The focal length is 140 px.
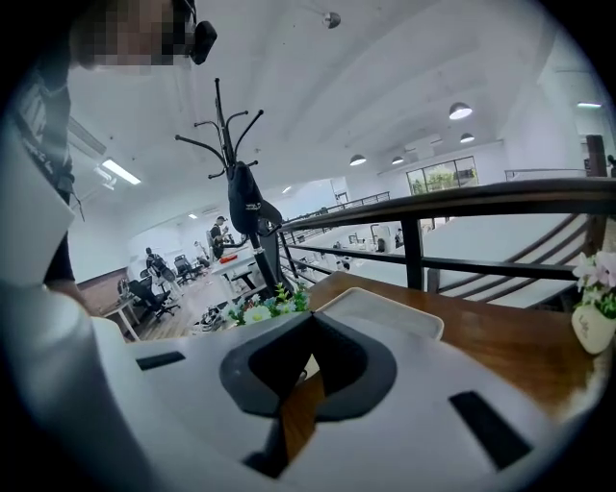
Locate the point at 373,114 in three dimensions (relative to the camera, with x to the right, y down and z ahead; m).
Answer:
(1.716, -3.531, 3.055)

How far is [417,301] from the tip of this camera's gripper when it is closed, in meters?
0.410

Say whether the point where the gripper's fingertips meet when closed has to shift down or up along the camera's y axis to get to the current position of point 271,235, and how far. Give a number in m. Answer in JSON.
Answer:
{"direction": "up", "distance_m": 0.109}

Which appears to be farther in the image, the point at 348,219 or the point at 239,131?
the point at 239,131

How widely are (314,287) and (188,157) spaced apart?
419.4 cm

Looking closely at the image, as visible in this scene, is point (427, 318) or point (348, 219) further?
point (348, 219)

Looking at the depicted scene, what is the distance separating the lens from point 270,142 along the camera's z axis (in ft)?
11.116

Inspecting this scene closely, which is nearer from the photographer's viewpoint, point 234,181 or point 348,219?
point 234,181

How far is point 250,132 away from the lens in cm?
289.0

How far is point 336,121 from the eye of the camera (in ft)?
10.720

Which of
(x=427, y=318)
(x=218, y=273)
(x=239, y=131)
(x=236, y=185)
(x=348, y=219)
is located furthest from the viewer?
(x=239, y=131)

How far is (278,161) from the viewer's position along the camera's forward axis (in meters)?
3.743

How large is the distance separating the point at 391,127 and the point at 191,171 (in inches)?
236.64

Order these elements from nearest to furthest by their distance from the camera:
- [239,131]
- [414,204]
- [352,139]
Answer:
[414,204] → [239,131] → [352,139]

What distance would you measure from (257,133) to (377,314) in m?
4.255

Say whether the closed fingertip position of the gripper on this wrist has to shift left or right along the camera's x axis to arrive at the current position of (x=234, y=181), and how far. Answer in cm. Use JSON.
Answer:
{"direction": "left", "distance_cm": 26.7}

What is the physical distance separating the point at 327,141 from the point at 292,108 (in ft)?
5.818

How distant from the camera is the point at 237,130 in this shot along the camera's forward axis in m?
2.652

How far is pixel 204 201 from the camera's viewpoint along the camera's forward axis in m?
3.402

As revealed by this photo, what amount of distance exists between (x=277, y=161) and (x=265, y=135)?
803mm

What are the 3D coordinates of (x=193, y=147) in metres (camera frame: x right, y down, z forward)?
(-2.655, -2.153, 2.397)

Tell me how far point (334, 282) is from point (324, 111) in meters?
4.097

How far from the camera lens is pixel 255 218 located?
0.534 meters

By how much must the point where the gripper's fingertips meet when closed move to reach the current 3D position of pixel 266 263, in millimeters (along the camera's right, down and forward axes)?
(-186, 37, 493)

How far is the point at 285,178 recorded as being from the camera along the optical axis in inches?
160.67

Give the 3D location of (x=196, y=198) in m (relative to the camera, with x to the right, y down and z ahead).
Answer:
(-3.108, -1.200, 3.257)

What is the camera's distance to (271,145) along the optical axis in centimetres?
344.0
